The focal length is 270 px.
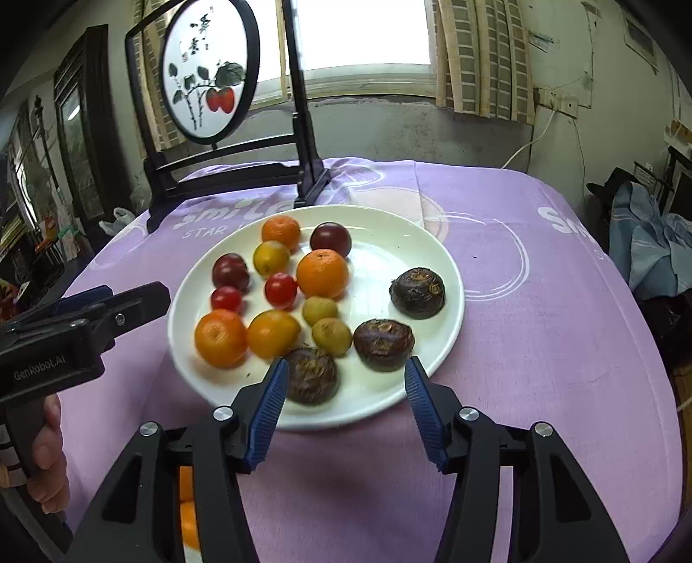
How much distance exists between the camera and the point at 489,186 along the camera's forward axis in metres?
0.363

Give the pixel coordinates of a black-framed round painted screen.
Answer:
[209,73]

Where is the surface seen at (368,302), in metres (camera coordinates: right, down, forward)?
(0.018, 0.007, 0.229)

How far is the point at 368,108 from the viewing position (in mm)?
792

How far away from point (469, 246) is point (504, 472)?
22.5cm

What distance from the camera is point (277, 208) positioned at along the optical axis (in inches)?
15.01

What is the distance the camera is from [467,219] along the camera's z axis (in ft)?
0.991

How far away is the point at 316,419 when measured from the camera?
0.132 meters

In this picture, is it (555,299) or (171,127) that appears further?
(171,127)

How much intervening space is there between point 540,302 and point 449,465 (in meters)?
0.210

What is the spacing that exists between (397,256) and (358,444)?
17.9cm

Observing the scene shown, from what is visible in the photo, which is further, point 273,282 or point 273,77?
point 273,77

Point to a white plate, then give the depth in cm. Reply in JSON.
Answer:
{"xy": [433, 241], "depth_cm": 24.3}

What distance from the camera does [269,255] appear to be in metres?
0.238

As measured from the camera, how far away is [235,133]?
2.977ft

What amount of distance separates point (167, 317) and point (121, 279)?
17.1 centimetres

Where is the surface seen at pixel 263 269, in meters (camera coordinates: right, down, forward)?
(-0.078, -0.024, 0.239)

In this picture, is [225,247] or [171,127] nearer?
[225,247]

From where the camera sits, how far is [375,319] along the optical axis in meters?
0.192
